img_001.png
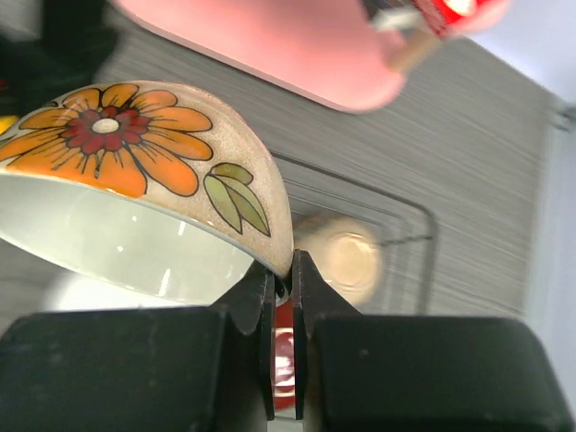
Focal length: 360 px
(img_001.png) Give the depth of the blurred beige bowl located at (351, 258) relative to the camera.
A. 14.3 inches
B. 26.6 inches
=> A.
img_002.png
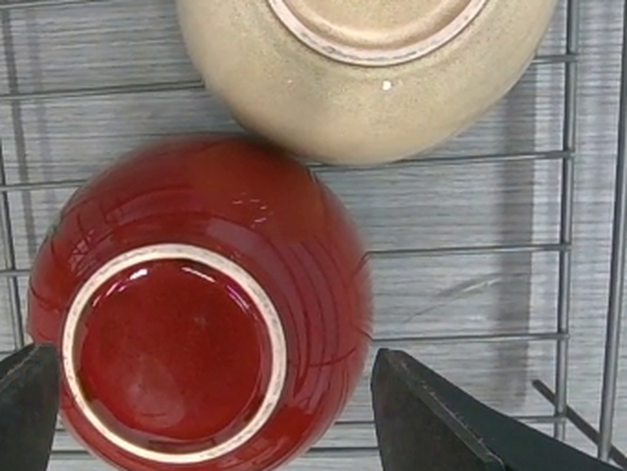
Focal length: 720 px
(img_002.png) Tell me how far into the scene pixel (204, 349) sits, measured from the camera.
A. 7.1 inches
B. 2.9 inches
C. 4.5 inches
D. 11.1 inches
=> A.
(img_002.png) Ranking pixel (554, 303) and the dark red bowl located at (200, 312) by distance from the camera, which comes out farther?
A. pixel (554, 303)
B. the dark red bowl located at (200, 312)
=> A.
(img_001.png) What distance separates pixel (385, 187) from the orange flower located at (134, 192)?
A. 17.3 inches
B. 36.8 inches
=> A.
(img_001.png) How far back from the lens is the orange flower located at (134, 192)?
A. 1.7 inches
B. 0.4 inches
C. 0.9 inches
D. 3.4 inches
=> D.
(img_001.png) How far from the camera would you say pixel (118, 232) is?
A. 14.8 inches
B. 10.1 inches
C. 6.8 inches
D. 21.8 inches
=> C.
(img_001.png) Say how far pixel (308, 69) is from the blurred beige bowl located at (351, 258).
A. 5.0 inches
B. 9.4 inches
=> B.
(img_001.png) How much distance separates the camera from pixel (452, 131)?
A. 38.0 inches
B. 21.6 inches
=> B.
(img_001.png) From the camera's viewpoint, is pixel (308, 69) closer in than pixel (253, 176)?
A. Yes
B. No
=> B.
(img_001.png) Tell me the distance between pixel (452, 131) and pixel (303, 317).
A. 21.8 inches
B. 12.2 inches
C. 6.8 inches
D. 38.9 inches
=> A.
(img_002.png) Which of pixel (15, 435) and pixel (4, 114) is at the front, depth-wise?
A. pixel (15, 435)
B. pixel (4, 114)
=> A.
